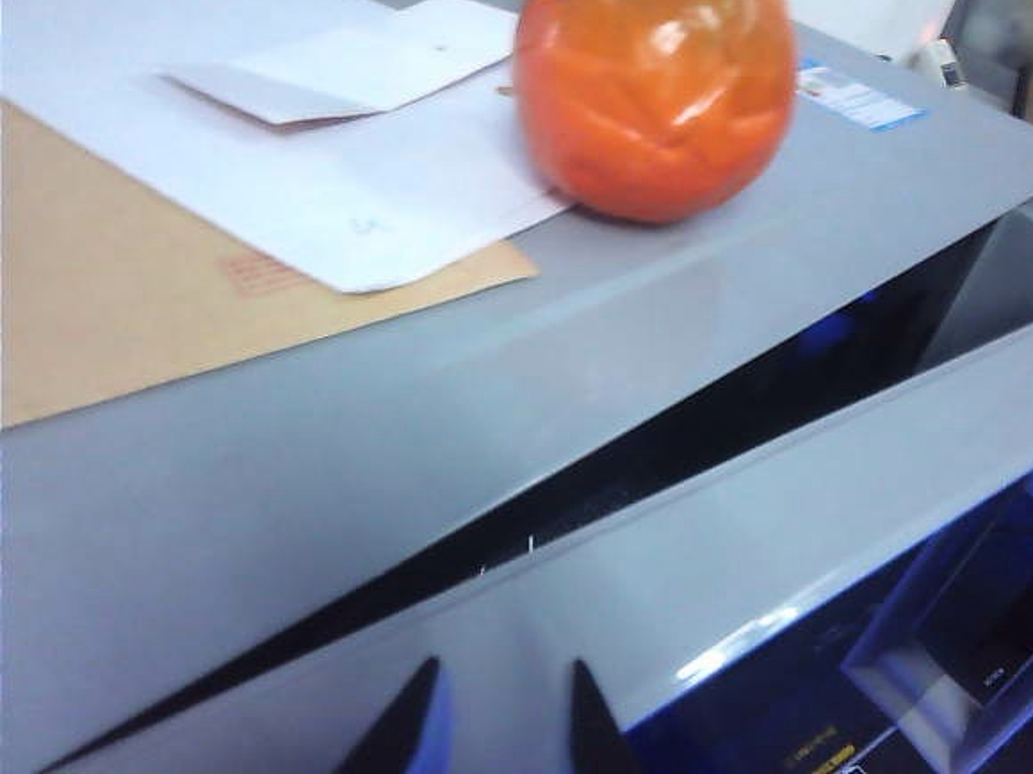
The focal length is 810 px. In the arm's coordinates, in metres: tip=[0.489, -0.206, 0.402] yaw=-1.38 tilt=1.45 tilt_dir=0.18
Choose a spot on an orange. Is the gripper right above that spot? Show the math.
Orange: at (652, 68)
Spot straight below the gripper: (498, 743)
Offset right in the image ≈ 0.019 m
Offset up in the image ≈ 0.134 m
Image right, in the arm's axes = (cos(yaw), sin(yaw)) = (cos(-1.38), sin(-1.38)) = (0.190, -0.982)
Image up, in the arm's axes = (-sin(yaw), cos(yaw)) = (0.982, 0.190)
Move = offset right × image right + offset up × image up = 0.019 × (0.190, -0.982) + 0.134 × (0.982, 0.190) = (0.135, 0.007) m
Goal = tip + move = (0.489, -0.206) + (0.135, 0.007) = (0.624, -0.199) m
Distance to move = √(0.135² + 0.007²) = 0.135 m
Lined up (within 0.02 m)? 0.135 ≥ 0.02, so no
